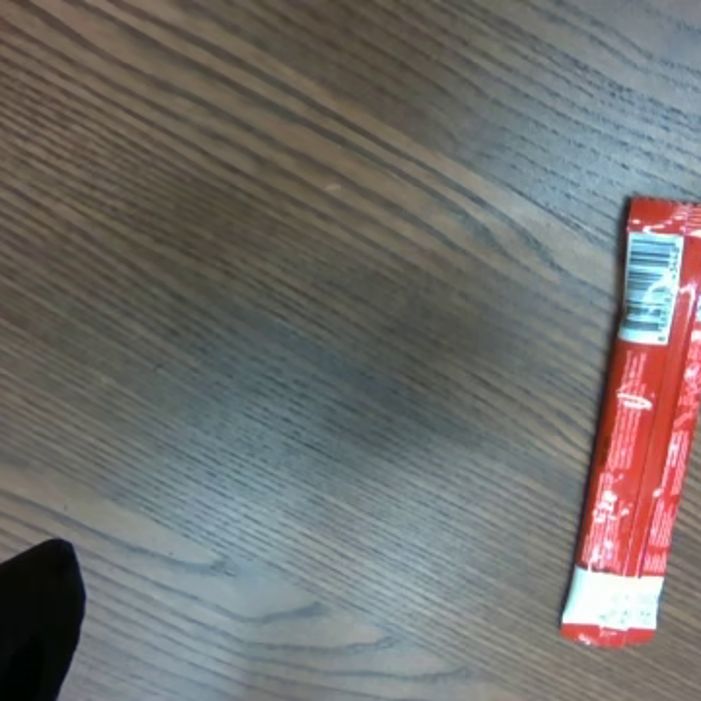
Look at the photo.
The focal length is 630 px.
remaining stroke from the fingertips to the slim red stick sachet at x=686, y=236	113 mm
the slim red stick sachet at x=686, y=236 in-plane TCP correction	right 84 mm / up 21 mm
